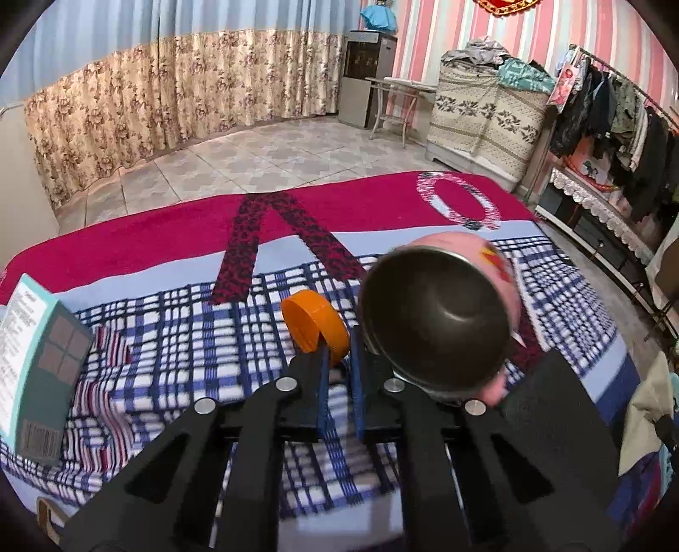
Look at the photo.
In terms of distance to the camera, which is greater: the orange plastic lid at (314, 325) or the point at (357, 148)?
The point at (357, 148), it's more distant.
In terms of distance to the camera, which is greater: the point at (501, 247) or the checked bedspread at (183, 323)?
The point at (501, 247), it's more distant.
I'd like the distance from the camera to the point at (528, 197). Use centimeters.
Depth: 157 centimeters.
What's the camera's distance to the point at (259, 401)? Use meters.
Maybe 0.07 meters.
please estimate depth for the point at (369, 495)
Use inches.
The camera is 4 inches from the point at (369, 495).
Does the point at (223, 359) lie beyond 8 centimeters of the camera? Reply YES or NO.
YES
